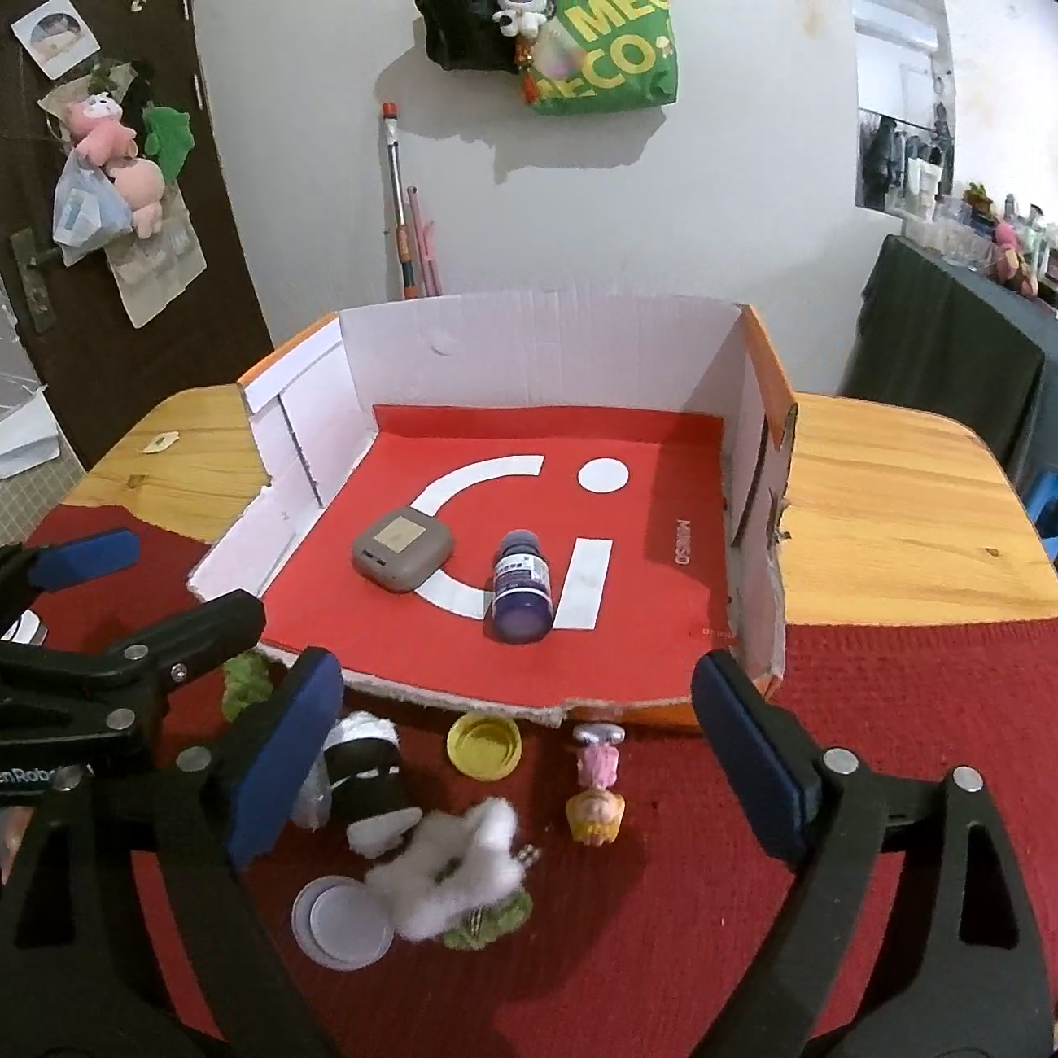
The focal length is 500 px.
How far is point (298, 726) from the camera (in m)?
0.09
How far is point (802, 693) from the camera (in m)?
0.20
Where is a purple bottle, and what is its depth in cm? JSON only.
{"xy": [524, 604], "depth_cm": 22.2}
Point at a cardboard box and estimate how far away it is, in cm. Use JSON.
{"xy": [579, 351], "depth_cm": 30.9}
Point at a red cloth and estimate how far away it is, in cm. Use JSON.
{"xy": [641, 934], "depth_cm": 13.3}
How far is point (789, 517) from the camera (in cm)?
28.3
